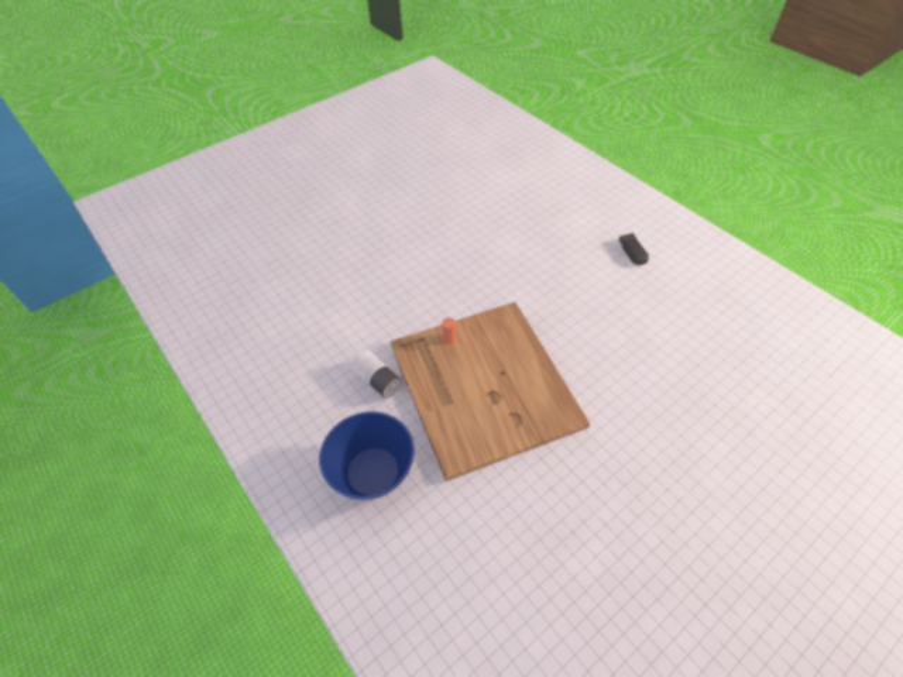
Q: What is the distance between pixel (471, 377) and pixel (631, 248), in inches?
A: 10.5
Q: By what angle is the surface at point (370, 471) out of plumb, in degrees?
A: 90
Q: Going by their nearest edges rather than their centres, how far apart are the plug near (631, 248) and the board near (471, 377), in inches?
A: 6.2
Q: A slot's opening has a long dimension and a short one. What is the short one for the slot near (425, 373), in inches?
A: 1.1
